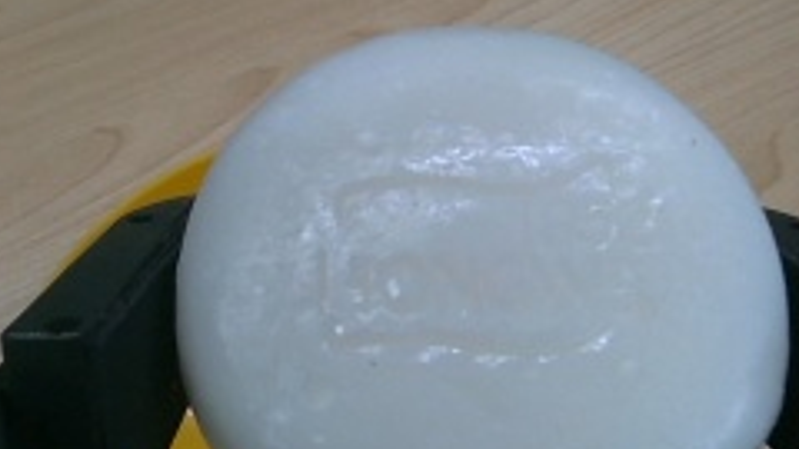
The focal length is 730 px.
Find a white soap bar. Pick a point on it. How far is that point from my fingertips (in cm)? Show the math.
Where the fingertips would meet: at (448, 251), depth ≈ 11.4 cm
White soap bar: at (487, 310), depth ≈ 7.0 cm
Forward = object depth − fingertip depth = 7.0 − 11.4 = -4.4 cm
Right of the fingertips ≈ 0.0 cm
Down from the fingertips ≈ 0.3 cm
Total distance = √(forward² + right² + down²) = √((-4.4)² + 0.0² + 0.3²) = 4.4 cm
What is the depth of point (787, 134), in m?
0.235
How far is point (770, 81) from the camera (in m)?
0.245
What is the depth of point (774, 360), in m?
0.071
